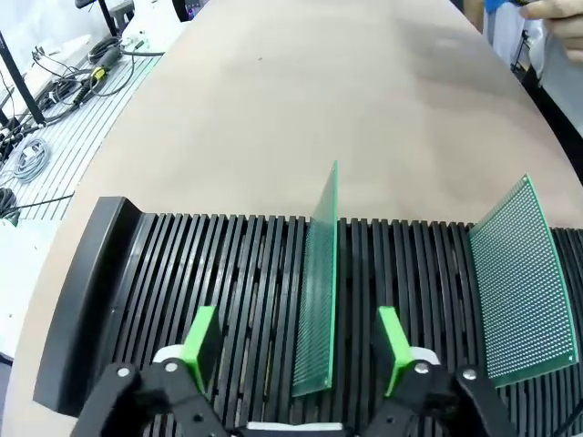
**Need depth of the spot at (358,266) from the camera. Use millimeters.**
The depth is 226 mm.

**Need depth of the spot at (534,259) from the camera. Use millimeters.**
The depth is 154 mm.

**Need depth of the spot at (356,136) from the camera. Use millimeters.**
The depth is 327 mm.

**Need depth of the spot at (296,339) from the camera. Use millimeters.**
The depth is 202 mm.

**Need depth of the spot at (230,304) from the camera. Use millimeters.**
The depth is 218 mm.

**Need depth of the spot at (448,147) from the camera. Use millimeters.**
The depth is 312 mm.

